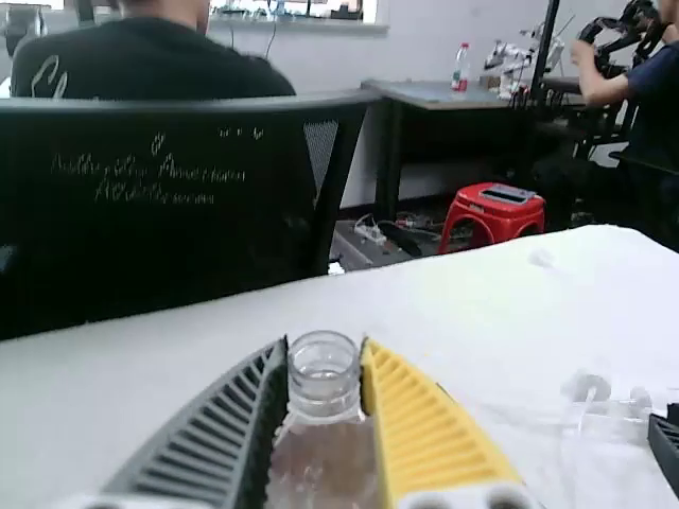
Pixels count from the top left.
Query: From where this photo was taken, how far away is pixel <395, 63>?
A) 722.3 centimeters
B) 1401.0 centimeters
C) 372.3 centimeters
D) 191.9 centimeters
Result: D)
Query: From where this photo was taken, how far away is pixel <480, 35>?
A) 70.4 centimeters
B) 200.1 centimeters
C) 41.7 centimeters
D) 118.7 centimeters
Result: B)
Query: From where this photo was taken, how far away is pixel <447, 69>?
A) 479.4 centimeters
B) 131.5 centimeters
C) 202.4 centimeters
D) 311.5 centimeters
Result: C)
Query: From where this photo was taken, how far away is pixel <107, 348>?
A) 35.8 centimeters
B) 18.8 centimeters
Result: A)
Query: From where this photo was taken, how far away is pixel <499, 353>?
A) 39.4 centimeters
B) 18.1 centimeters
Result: A)
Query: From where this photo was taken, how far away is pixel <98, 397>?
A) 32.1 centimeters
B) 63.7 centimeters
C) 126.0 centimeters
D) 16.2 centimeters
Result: A)
